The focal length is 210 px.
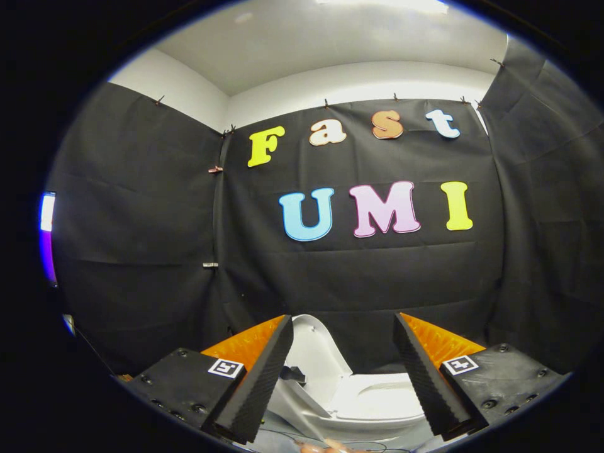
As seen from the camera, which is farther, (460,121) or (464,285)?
(460,121)

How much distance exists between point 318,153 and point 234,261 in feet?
3.156

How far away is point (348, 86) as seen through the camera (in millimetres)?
1438

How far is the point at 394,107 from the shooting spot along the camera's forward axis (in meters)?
1.219

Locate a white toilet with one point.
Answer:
(370, 402)

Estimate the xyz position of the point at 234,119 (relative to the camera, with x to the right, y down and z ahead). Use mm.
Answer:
(-747, -1237, 1784)

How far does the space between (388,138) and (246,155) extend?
1038mm

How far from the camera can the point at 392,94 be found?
1.263m

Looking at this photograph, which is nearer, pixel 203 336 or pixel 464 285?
pixel 464 285

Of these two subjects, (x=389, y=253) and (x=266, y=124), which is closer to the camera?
(x=389, y=253)

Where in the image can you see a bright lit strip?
(47, 217)

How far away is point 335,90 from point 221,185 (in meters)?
1.342

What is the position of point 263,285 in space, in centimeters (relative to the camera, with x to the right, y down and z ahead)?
(-24.7, 40.7, 119.9)

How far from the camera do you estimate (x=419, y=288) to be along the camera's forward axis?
2.962 ft

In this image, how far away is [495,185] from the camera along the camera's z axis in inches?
30.79

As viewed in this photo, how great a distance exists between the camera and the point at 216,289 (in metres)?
1.211

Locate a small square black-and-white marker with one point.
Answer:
(226, 368)

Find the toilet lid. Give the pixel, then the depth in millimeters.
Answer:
[315,355], 543 millimeters

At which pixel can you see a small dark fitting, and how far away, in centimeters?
(293, 374), 33.9 centimeters

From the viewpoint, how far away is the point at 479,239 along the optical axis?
80.6 cm

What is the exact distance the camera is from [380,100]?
127.9cm

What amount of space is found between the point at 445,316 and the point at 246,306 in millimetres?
1226

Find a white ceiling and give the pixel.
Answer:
(313,44)
